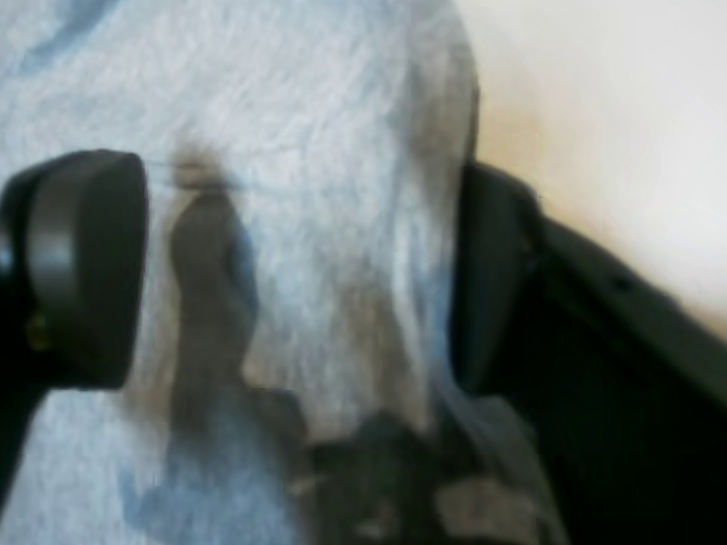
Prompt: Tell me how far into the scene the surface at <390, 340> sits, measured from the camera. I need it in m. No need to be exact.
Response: 0.11m.

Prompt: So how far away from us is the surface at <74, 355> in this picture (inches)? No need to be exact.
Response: Maybe 3in.

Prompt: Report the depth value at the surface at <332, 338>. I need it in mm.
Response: Maybe 109mm.

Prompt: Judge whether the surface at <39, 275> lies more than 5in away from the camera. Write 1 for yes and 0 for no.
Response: 0

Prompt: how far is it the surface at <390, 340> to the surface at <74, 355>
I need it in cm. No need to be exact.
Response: The distance is about 6cm.

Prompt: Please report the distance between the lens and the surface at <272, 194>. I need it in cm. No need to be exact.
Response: I'd estimate 11cm.

